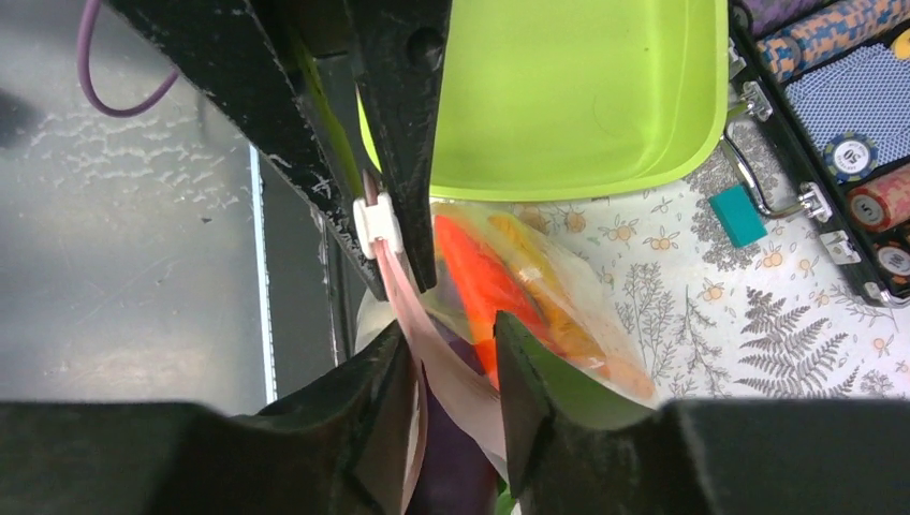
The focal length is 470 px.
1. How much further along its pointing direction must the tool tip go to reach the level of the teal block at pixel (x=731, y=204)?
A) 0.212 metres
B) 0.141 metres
A) 0.212 metres
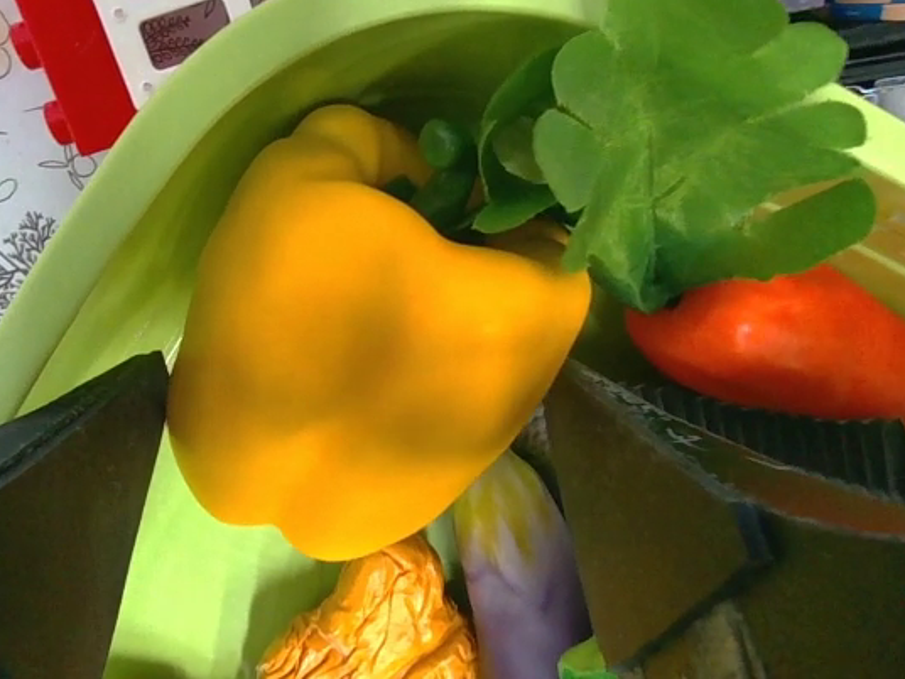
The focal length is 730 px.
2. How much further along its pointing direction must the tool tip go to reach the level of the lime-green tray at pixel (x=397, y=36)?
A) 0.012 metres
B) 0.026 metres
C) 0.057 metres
A) 0.012 metres
